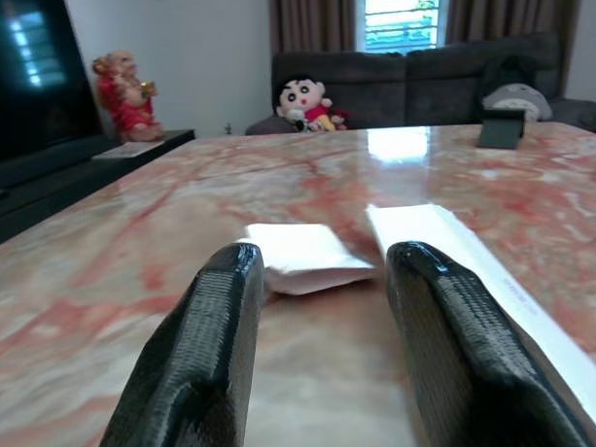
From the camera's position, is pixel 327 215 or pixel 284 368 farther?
pixel 327 215

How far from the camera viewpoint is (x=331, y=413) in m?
0.218

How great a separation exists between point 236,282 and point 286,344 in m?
0.216

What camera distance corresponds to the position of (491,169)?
59.4 cm

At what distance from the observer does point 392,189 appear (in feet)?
1.772

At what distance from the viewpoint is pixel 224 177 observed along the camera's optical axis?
66.9cm

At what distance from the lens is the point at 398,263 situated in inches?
3.63

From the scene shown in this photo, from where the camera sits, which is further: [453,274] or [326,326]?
[326,326]

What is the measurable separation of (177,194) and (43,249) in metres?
0.200

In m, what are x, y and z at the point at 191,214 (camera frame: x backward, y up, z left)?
(-0.523, 0.012, 0.142)

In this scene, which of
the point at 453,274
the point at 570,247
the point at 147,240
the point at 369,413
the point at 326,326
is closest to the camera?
the point at 453,274

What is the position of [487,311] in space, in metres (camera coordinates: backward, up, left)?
(-0.065, -0.015, -0.031)

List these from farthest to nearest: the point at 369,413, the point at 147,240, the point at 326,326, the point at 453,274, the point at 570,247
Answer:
the point at 147,240
the point at 570,247
the point at 326,326
the point at 369,413
the point at 453,274

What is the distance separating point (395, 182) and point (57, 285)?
1.426 ft

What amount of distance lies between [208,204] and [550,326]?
42.2 cm

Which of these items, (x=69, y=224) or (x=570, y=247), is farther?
(x=69, y=224)

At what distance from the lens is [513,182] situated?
0.537 meters

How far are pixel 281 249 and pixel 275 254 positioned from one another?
0.012 m

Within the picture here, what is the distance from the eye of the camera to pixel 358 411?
0.714ft

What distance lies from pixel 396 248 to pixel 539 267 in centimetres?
30.0

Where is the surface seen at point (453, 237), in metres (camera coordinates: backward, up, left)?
(-0.328, -0.012, -0.128)

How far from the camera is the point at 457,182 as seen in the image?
549mm

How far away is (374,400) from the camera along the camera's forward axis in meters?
0.224
